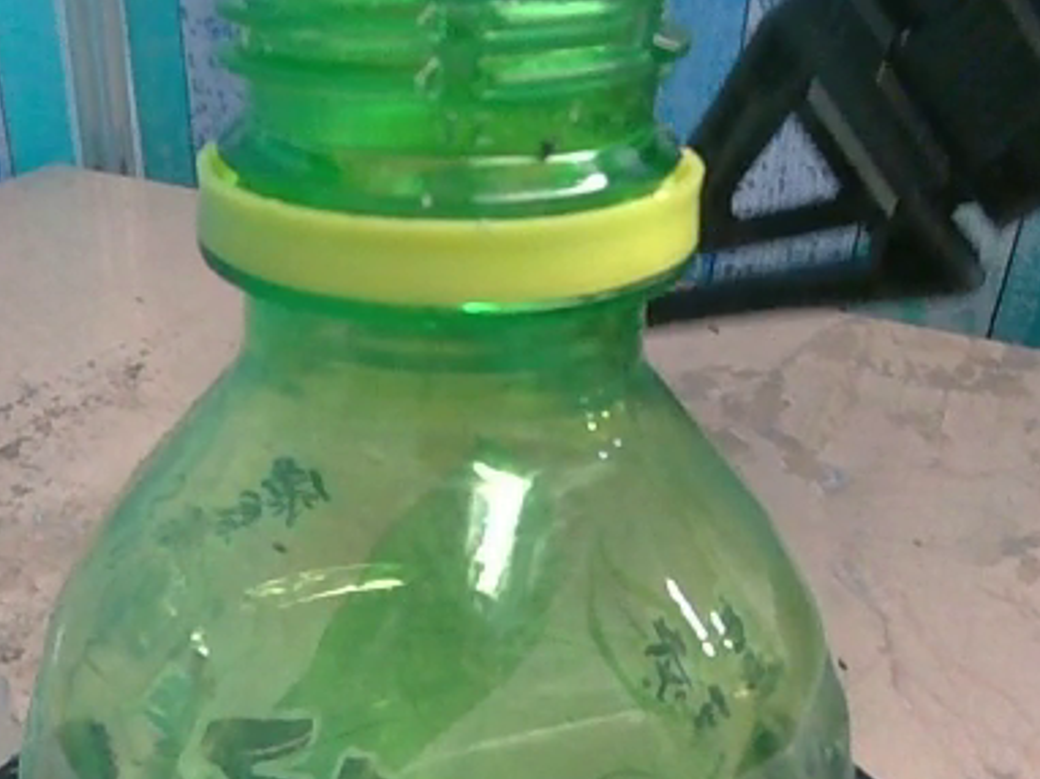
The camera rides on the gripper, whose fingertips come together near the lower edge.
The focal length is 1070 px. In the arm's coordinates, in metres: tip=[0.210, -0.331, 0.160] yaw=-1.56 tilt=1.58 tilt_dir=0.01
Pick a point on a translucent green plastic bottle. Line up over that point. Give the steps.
Translucent green plastic bottle: pixel (442, 725)
Where the gripper would land: (425, 776)
Gap right in the image ≈ 0.001 m
Gap up in the image ≈ -0.021 m, ignoring height (the point only appears above the landing spot because of the viewpoint)
Image right, in the arm's axes = (cos(yaw), sin(yaw)) = (cos(-1.56), sin(-1.56)) = (0.011, -1.000)
Image up, in the arm's axes = (-sin(yaw), cos(yaw)) = (1.000, 0.011)
Move = gap right × image right + gap up × image up = 0.001 × (0.011, -1.000) + (-0.021) × (1.000, 0.011) = (-0.021, -0.001) m
New position = tip + move = (0.210, -0.331) + (-0.021, -0.001) = (0.189, -0.332) m
Length of the move = √((-0.021)² + (-0.001)²) = 0.021 m
Lined up to begin with (within 0.02 m)? 0.021 ≥ 0.02, so no
